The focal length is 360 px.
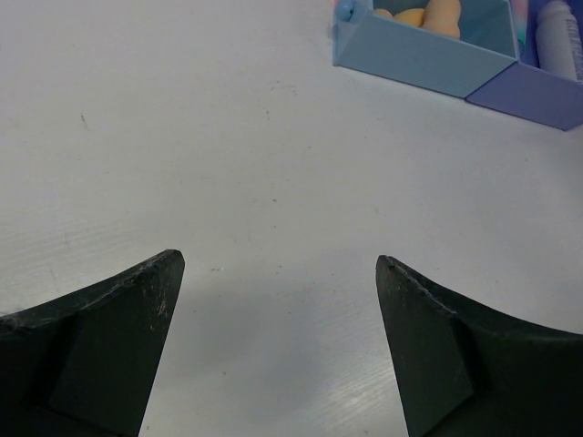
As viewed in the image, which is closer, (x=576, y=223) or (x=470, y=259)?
(x=470, y=259)

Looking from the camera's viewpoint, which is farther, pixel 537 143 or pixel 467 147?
pixel 537 143

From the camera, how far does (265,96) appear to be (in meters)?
0.332

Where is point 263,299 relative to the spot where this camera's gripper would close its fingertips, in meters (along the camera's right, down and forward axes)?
(-0.016, 0.046, 0.136)

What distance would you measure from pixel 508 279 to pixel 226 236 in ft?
0.967

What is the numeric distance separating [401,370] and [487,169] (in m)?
0.354

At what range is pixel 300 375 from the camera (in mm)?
280

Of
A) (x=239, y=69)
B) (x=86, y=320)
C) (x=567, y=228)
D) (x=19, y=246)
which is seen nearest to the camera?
(x=86, y=320)

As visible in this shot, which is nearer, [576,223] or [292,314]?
[292,314]

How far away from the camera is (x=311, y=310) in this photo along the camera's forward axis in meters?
0.295

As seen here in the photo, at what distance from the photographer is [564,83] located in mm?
370

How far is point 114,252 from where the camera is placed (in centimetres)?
25.9

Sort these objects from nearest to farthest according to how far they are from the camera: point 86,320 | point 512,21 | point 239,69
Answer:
1. point 86,320
2. point 239,69
3. point 512,21

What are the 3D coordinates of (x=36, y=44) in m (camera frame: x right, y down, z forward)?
(-0.200, -0.140, 0.278)

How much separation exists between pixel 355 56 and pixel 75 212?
0.287 m

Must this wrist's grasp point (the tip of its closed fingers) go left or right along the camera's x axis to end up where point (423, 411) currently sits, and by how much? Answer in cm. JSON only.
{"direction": "right", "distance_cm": 4.2}

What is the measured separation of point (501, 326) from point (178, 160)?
0.872ft

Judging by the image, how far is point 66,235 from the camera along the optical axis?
0.252 metres

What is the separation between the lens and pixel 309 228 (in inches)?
12.32

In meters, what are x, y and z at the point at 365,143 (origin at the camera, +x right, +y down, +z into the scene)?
(0.073, -0.078, 0.354)

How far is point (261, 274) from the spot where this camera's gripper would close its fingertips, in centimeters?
14.4

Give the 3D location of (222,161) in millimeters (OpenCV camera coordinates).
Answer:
(-58, -51, 303)

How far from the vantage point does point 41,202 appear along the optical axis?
252 millimetres

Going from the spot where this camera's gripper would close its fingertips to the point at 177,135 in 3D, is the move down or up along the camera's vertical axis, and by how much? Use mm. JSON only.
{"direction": "up", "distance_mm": 89}

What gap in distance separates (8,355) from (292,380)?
9.61 inches

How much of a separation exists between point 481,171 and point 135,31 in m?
0.374

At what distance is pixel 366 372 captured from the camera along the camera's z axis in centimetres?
29.7
